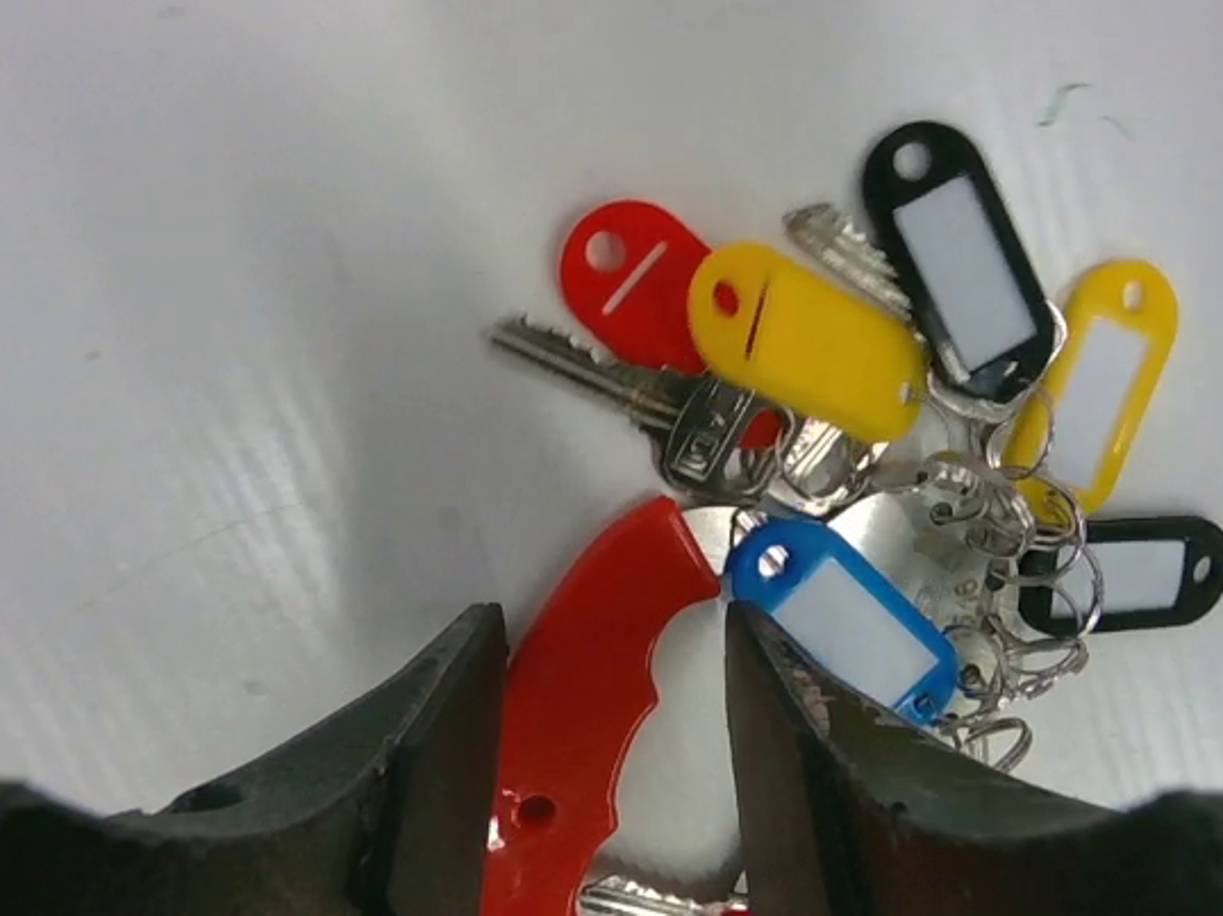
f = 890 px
Which way in the image, up or down, should the robot move the blue-tagged key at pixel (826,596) to put it at the yellow tag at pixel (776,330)?
up
Does the yellow tag measure less than 1 centimeter in width? Write 1 for yes and 0 for no.
0
